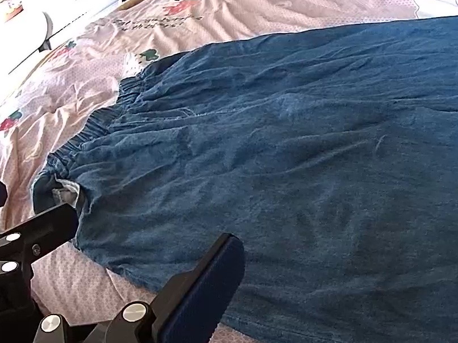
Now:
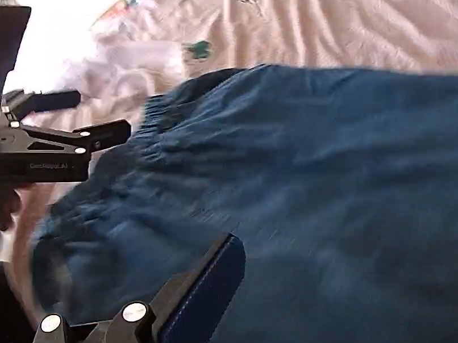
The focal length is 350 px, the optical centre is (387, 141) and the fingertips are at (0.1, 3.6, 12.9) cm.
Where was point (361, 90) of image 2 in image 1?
[277, 44]
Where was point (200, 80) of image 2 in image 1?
[161, 62]
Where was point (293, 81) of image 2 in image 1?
[231, 48]
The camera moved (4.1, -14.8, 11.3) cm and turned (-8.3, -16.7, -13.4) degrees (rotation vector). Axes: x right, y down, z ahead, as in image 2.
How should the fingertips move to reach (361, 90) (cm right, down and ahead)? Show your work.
In image 1: (277, 44)
Lens distortion: too large to triangulate
Estimated depth ≈ 27.9 cm
Right of the camera = (x − centre x) × depth ÷ focal length = (361 − 387) × 27.9 ÷ 350 = -2.1 cm
Down from the camera = (y − centre y) × depth ÷ focal length = (90 − 141) × 27.9 ÷ 350 = -4.1 cm
From the fingertips = (right, down, depth) − fingertips = (-2.1, -4.1, 27.9) − (0.1, 3.6, 12.9) = (-2.2, -7.7, 15.0) cm
Is that point where the fingertips would close? no
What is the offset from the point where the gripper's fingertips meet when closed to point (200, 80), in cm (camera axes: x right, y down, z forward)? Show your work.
In image 1: (161, 62)
Lens distortion: too large to triangulate
Estimated depth ≈ 28.7 cm
Right of the camera ≈ -17.3 cm
Down from the camera ≈ -5.6 cm
From the fingertips = (right, down, depth) − fingertips = (-17.3, -5.6, 28.7) − (0.1, 3.6, 12.9) = (-17.4, -9.2, 15.8) cm
Is that point where the fingertips would close? no
